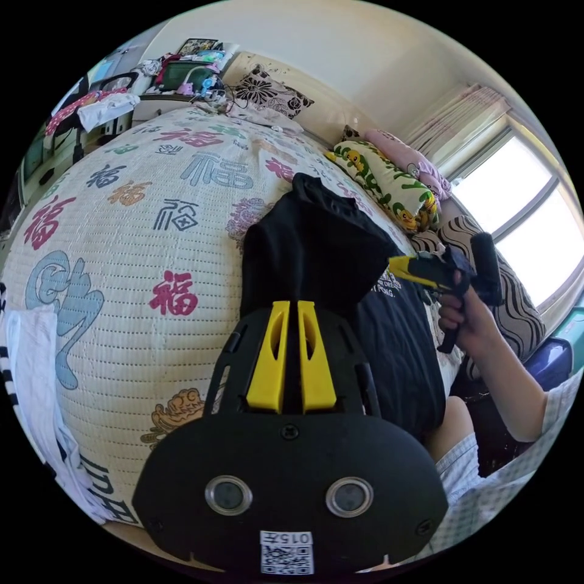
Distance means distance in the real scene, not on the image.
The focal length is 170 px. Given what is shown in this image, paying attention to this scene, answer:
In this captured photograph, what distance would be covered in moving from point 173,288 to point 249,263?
0.322 ft

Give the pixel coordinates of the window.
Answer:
(524, 213)

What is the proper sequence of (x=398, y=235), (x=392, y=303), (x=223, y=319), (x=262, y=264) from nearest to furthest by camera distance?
1. (x=223, y=319)
2. (x=262, y=264)
3. (x=392, y=303)
4. (x=398, y=235)

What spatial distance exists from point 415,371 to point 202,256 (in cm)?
44.2

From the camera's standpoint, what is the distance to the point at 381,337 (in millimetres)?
277

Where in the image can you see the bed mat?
(140, 244)

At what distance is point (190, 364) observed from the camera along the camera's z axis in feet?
0.445

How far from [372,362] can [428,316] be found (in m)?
0.501

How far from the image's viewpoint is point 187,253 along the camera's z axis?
17.8cm

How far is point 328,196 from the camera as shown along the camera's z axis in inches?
18.18

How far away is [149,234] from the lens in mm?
158

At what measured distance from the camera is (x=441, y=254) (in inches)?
28.39

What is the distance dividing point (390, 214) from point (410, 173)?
0.368 metres

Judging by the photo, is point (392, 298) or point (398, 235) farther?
point (398, 235)

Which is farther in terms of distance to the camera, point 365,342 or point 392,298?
point 392,298

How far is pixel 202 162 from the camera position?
10.60 inches

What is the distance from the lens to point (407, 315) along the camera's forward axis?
38.5cm

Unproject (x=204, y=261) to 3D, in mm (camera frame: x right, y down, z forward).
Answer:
(-109, -44, 187)

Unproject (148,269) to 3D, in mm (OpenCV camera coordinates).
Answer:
(-159, -30, 144)

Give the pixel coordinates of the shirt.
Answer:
(316, 244)
